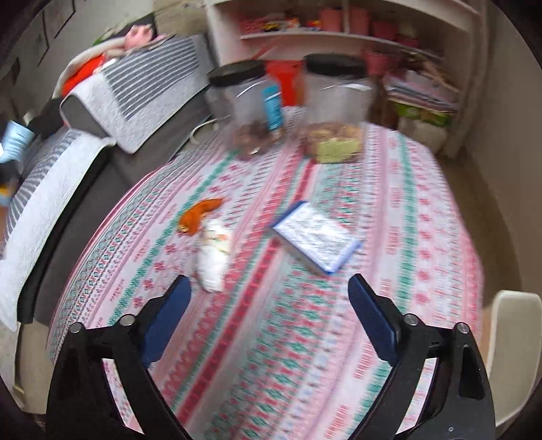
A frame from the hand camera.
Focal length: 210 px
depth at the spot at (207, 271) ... 0.216m
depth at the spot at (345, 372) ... 0.153m
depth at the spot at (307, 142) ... 0.329m
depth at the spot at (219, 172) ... 0.349m
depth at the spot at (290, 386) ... 0.153m
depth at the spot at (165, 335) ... 0.071m
